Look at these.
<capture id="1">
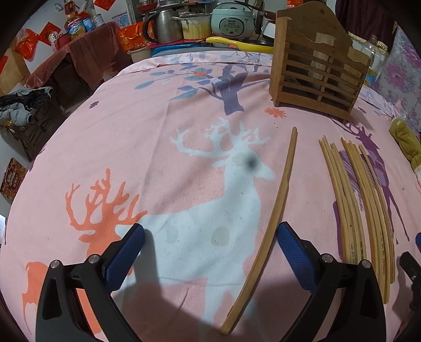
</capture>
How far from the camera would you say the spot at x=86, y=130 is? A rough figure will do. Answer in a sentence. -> From where the picture was taken, the spot at x=86, y=130 is about 7 in away.
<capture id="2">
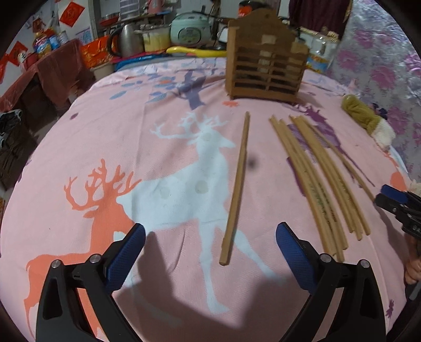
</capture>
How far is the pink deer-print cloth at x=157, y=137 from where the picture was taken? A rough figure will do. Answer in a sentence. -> In camera coordinates, the pink deer-print cloth at x=157, y=137 has a depth of 7 in.
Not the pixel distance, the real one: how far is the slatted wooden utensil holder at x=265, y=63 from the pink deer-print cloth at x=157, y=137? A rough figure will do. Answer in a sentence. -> The slatted wooden utensil holder at x=265, y=63 and the pink deer-print cloth at x=157, y=137 are 9 in apart.
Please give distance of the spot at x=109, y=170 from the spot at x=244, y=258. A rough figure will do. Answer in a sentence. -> Measured in 3D, the distance from the spot at x=109, y=170 to the spot at x=244, y=258 is 6 in.
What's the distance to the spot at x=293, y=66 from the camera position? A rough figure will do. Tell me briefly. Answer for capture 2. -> The scene depth at the spot at x=293, y=66 is 9 in.
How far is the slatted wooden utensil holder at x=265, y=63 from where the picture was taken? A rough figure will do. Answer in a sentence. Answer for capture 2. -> The scene depth at the slatted wooden utensil holder at x=265, y=63 is 9 in.
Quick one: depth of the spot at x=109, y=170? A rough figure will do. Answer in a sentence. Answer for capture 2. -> The spot at x=109, y=170 appears at a camera distance of 6 in.
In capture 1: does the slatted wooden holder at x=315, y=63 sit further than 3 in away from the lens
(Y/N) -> Y
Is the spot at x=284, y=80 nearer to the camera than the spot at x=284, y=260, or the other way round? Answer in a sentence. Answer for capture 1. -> The nearer to the camera, of the spot at x=284, y=260 and the spot at x=284, y=80, is the spot at x=284, y=260.
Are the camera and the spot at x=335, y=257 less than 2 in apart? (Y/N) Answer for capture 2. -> N
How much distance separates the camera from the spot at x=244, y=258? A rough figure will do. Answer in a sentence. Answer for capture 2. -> The spot at x=244, y=258 appears at a camera distance of 4 in.
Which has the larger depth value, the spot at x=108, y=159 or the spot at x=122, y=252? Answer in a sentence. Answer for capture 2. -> Of the spot at x=108, y=159 and the spot at x=122, y=252, the camera is farther from the spot at x=108, y=159.
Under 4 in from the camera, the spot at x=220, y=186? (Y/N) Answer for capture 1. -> N
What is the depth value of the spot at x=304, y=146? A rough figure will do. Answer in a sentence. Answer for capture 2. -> The camera is separated from the spot at x=304, y=146 by 8 in.
